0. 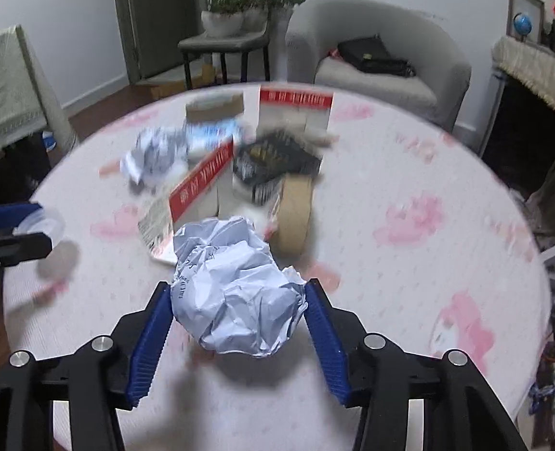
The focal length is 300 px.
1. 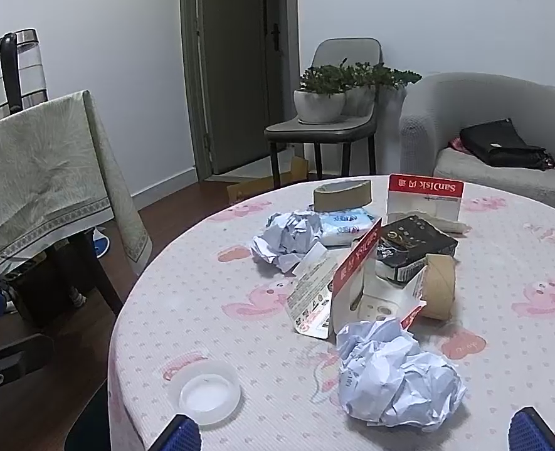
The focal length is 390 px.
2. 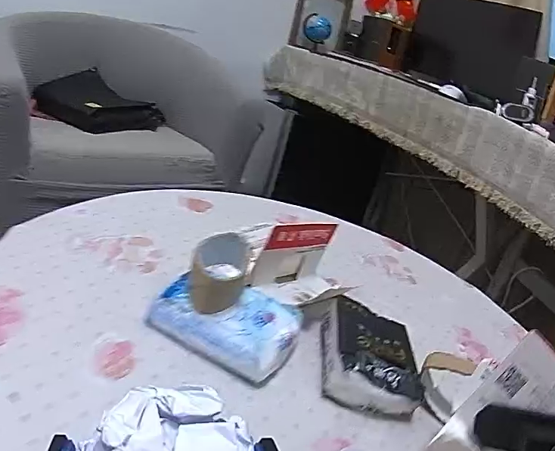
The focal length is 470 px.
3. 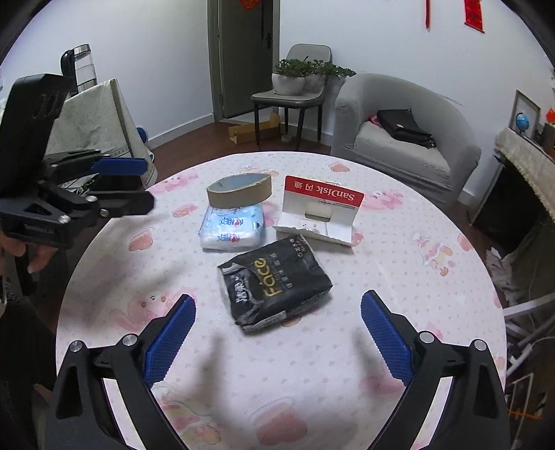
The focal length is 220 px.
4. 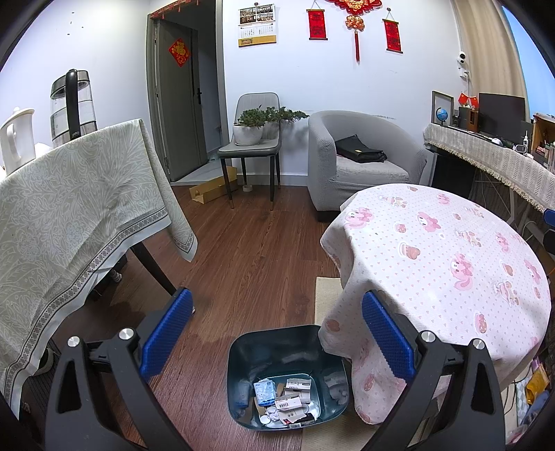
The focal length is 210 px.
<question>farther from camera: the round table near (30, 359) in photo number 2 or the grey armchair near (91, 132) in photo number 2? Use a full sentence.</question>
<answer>Comparing how far the round table near (30, 359) in photo number 2 and the grey armchair near (91, 132) in photo number 2 are from the camera, the farther is the grey armchair.</answer>
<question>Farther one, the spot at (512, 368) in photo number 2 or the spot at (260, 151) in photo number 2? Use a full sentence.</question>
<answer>In terms of distance to the camera, between the spot at (512, 368) in photo number 2 and the spot at (260, 151) in photo number 2 the larger belongs to the spot at (260, 151) in photo number 2.</answer>
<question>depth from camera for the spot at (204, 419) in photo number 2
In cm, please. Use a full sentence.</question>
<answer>The camera is separated from the spot at (204, 419) in photo number 2 by 11.0 centimetres.</answer>
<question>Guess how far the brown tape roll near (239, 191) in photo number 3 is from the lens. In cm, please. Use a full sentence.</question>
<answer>The camera is separated from the brown tape roll near (239, 191) in photo number 3 by 19.7 centimetres.</answer>
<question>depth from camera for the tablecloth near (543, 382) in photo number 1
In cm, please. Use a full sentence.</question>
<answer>The z-distance from the camera to the tablecloth near (543, 382) in photo number 1 is 16.2 centimetres.</answer>
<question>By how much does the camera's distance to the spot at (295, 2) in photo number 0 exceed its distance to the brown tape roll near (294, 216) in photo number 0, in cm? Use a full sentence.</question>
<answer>The offset in depth of the spot at (295, 2) in photo number 0 relative to the brown tape roll near (294, 216) in photo number 0 is 100.5 centimetres.</answer>
